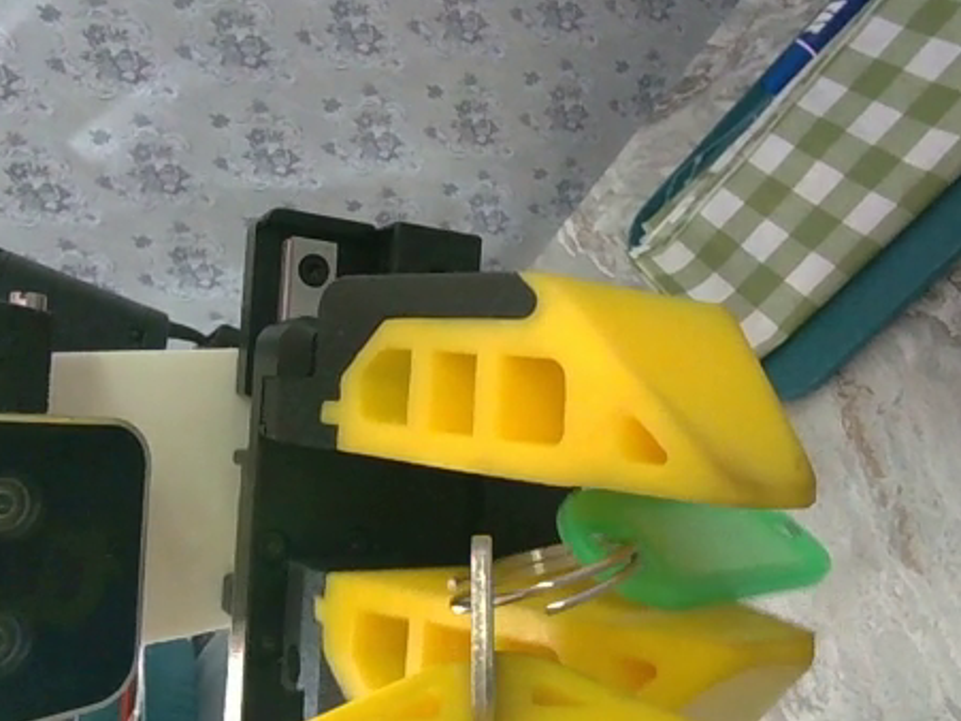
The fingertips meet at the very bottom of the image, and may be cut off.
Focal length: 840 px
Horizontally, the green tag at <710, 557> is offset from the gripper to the right.
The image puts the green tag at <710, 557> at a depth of 0.107 meters.
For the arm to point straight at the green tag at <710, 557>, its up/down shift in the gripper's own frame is 0.006 meters up.
